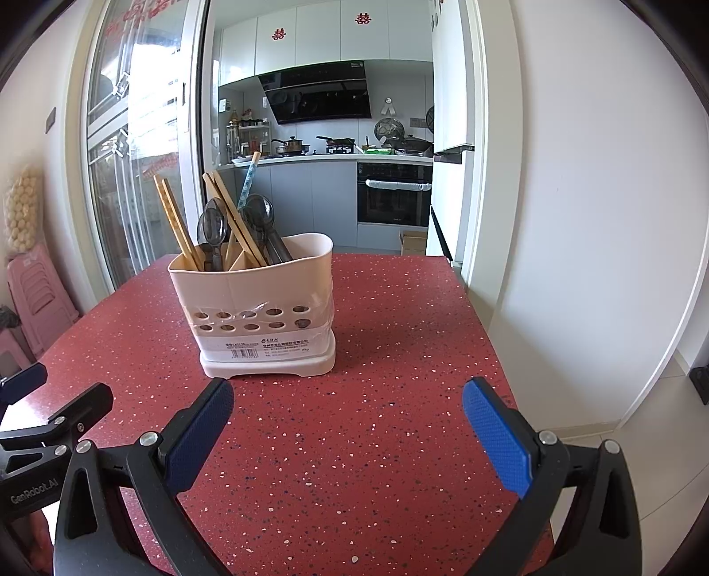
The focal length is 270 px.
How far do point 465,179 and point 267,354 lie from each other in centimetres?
51.9

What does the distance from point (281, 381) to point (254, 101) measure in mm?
2755

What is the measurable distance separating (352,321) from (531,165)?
395 millimetres

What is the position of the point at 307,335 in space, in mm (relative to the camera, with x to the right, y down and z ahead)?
(-37, 31, 255)

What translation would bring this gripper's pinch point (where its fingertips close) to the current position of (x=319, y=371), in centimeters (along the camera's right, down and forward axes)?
(-3.0, 3.4, 14.6)

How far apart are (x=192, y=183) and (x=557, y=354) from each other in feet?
3.183

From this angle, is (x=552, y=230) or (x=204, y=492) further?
(x=552, y=230)

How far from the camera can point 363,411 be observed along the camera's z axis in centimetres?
23.8

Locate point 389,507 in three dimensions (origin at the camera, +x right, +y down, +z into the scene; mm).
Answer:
(31, 148, 155)

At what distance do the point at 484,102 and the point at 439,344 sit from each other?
0.391 meters

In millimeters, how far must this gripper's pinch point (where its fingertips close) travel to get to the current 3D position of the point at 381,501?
115

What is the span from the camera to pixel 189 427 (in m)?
0.070

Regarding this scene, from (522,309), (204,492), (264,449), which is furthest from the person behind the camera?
(522,309)

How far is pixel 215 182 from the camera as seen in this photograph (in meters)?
0.249

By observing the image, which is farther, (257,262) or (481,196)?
(481,196)

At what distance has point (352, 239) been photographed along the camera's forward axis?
2.011 m

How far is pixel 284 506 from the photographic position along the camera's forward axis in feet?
0.509

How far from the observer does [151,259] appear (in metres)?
0.739

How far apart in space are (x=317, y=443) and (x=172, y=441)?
16.7cm

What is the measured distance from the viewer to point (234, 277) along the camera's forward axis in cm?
20.8

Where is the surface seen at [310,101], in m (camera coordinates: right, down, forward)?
(-0.316, -1.747, 1.880)

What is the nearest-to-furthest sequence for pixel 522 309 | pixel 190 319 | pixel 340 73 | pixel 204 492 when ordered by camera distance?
pixel 204 492 < pixel 190 319 < pixel 522 309 < pixel 340 73

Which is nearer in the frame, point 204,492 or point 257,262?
point 204,492

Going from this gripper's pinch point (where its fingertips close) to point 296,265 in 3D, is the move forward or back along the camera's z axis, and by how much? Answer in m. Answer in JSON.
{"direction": "forward", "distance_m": 0.083}

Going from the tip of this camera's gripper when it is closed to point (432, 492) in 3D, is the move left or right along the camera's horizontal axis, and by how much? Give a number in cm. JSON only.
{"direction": "right", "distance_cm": 6.3}

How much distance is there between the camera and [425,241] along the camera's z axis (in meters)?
1.769

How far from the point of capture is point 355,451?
0.657 ft
